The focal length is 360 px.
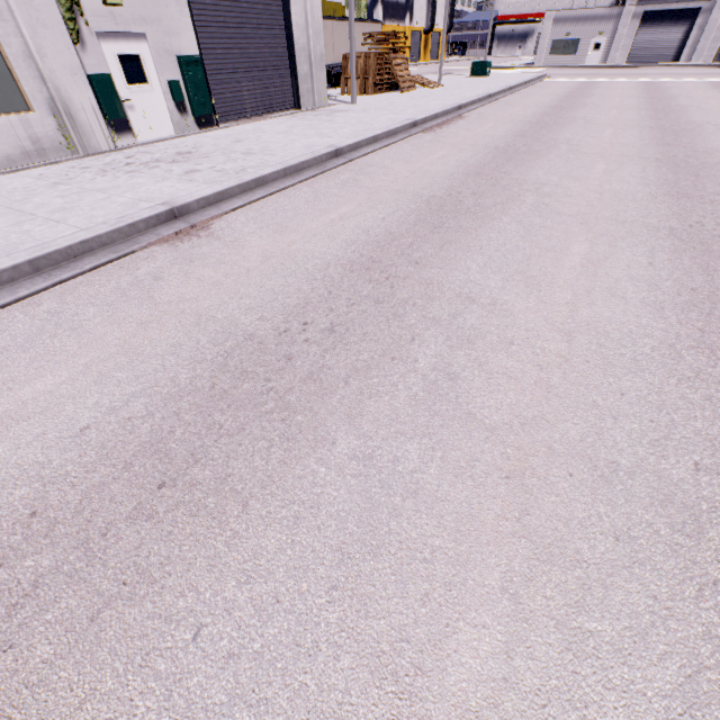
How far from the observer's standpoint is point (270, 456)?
2.50m

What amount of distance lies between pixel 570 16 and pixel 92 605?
62571 millimetres

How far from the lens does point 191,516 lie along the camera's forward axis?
2.19m

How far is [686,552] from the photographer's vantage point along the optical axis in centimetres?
196

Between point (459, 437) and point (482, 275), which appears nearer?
point (459, 437)

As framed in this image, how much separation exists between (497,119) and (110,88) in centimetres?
1286

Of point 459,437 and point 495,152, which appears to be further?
point 495,152

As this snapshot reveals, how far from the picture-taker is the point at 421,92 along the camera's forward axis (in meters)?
20.3

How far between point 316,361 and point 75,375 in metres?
2.14

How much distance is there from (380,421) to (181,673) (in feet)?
5.70

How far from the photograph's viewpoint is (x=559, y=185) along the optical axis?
718 centimetres

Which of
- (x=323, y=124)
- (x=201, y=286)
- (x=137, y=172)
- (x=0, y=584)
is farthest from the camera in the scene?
(x=323, y=124)

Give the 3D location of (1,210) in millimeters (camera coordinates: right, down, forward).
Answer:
(-5925, -2465, 5953)

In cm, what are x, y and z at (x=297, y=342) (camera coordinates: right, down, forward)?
(-60, -17, 348)

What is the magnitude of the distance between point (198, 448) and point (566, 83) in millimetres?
34819

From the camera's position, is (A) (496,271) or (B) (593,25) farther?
(B) (593,25)

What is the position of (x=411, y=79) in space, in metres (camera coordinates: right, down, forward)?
(3.05, -16.71, 21.44)

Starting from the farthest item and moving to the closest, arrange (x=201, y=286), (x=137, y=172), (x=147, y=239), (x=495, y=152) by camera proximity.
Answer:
(x=495, y=152) > (x=137, y=172) > (x=147, y=239) > (x=201, y=286)

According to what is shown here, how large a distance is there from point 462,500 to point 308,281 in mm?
3104

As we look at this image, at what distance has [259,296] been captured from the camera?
13.6 ft

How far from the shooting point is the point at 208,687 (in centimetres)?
159

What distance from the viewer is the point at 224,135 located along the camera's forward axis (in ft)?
36.2

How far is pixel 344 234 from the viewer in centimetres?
551
